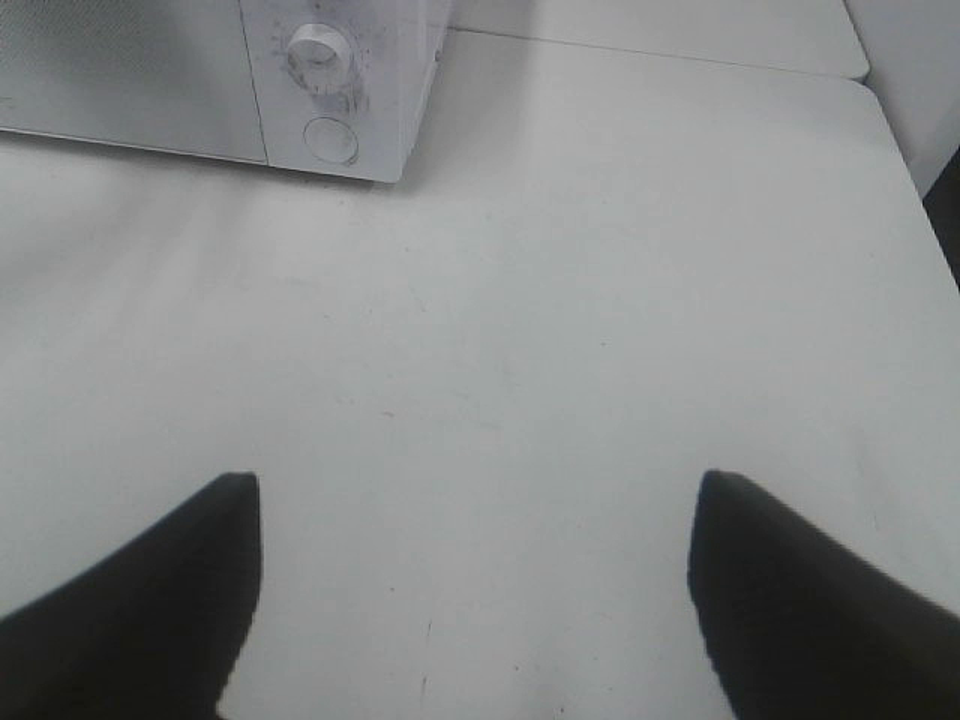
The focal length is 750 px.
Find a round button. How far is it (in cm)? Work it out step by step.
Position in the image: (332, 141)
Edges: (305, 141), (357, 141)
Size in the image = 357 - 305 = 52 px
Real size ≈ 3.5 cm
Depth = focal length * real size / size in the image = 750 * 3.5 / 52 = 50.5 cm
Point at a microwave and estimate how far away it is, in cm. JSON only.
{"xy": [315, 86], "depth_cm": 44.6}
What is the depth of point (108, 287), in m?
0.465
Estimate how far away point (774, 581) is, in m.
0.094
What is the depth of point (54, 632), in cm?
7.3
